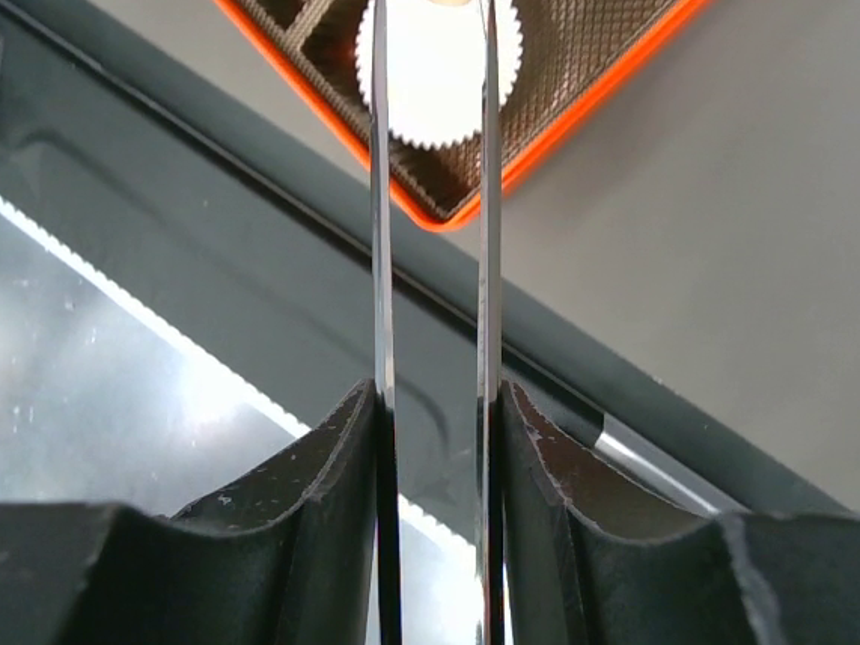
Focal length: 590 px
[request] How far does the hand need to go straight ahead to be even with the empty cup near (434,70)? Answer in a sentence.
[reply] Measured along the approach axis, the fingertips are short of the empty cup near (434,70) by 155 mm.
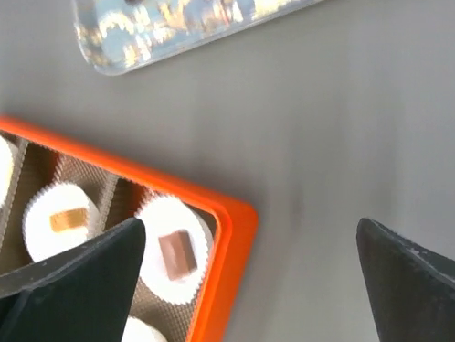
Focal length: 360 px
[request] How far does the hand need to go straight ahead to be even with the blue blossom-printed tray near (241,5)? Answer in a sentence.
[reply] Measured along the approach axis, the fingertips are short of the blue blossom-printed tray near (241,5) by 211 mm.
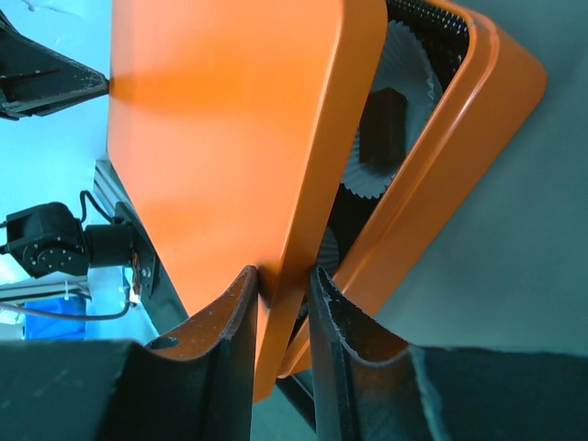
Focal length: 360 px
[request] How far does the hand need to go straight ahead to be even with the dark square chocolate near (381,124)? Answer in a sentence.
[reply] Measured along the approach axis, the fingertips are short of the dark square chocolate near (381,124) by 63 mm.
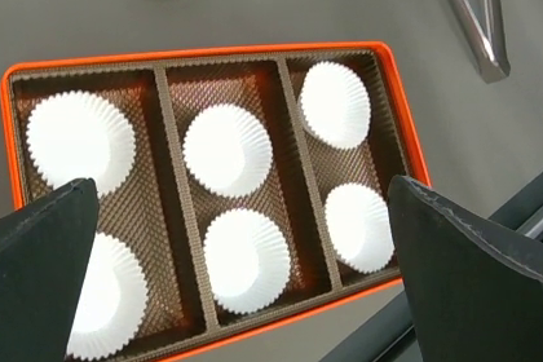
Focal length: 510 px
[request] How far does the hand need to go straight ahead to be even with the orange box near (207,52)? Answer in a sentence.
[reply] Measured along the approach axis, the fingertips are short of the orange box near (207,52) by 199 mm.
